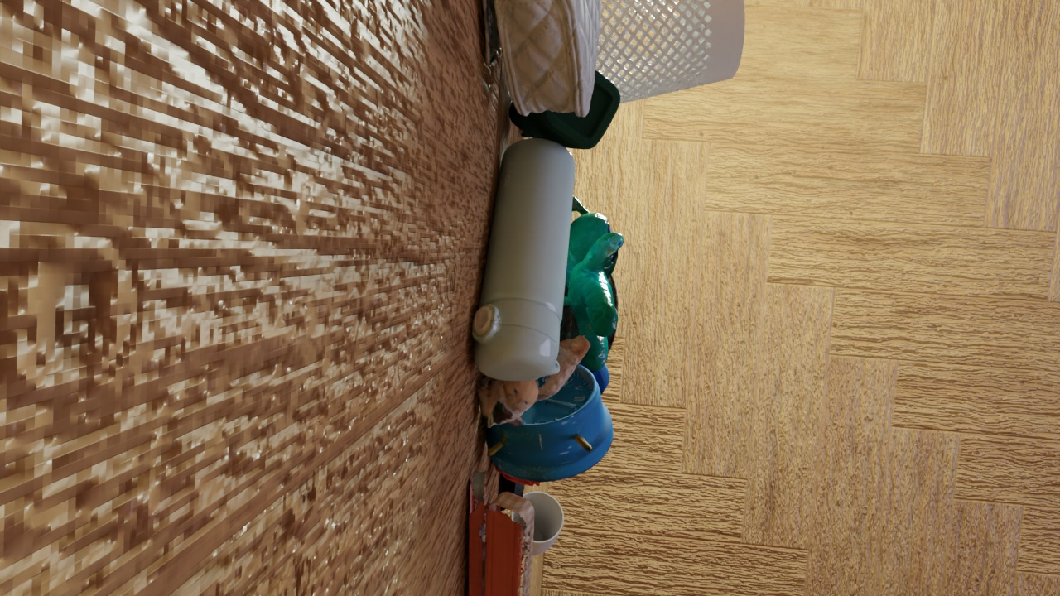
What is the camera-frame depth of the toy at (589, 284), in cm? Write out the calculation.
Opposite edges: (597, 212), (587, 368)
Actual size across the view ~ 14.7 cm
Size in pixels = sqrt((597 - 587)**2 + (368 - 212)**2) = 156 px
Focal length ~ 760 px
Depth = focal length * actual size / size in pixels = 760 * 14.7 / 156 = 71.6 cm
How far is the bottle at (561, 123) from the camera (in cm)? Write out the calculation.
Opposite edges: (520, 133), (620, 98)
Actual size across the view ~ 9.4 cm
Size in pixels = sqrt((620 - 520)**2 + (133 - 98)**2) = 106 px
Depth = focal length * actual size / size in pixels = 760 * 9.4 / 106 = 67.4 cm
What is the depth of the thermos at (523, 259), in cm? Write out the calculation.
Opposite edges: (534, 138), (512, 382)
Actual size across the view ~ 19.7 cm
Size in pixels = sqrt((534 - 512)**2 + (382 - 138)**2) = 245 px
Depth = focal length * actual size / size in pixels = 760 * 19.7 / 245 = 61.1 cm
